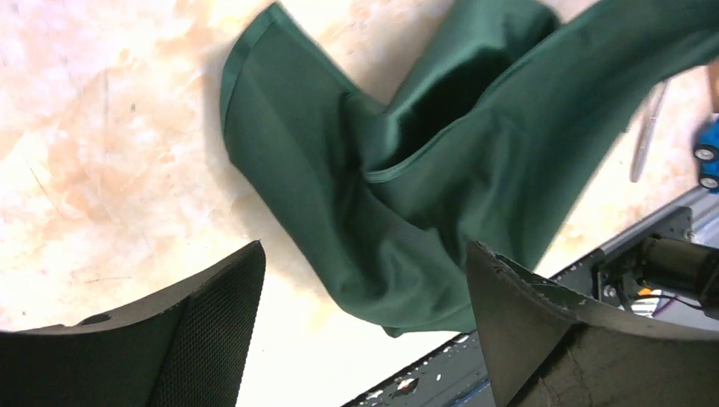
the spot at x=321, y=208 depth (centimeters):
21.6
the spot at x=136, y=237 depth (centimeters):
19.7
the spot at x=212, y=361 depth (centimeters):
9.7
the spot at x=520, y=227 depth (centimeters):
23.4
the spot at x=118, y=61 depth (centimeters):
18.0
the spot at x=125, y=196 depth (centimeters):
19.1
